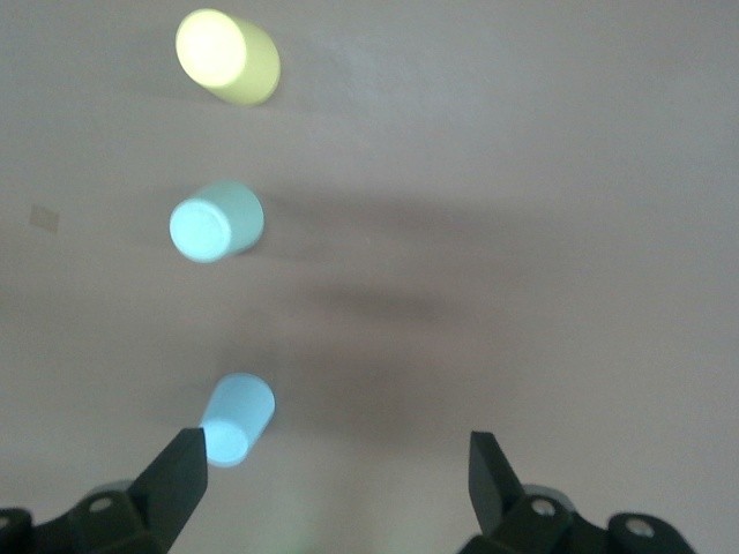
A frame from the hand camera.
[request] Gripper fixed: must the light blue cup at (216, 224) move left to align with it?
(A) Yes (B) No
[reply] B
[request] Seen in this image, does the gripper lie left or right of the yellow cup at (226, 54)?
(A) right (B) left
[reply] A
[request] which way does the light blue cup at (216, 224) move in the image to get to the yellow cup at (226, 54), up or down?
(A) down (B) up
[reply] B
